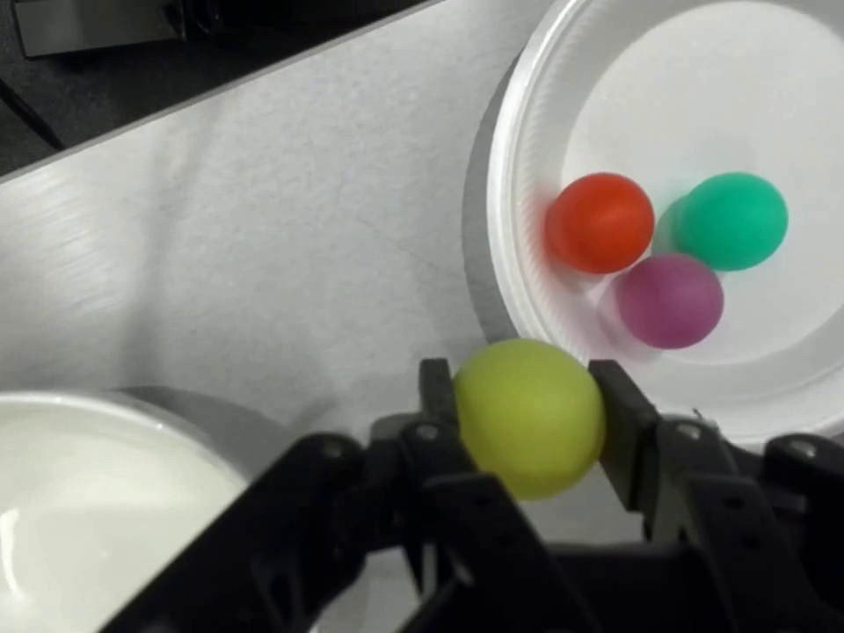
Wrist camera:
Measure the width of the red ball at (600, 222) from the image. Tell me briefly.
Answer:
1.7in wide.
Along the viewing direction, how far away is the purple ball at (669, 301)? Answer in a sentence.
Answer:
The depth is 9.6in.
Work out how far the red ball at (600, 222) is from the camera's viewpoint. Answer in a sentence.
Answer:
The depth is 9.4in.
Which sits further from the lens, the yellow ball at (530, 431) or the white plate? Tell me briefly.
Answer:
Farther: the white plate
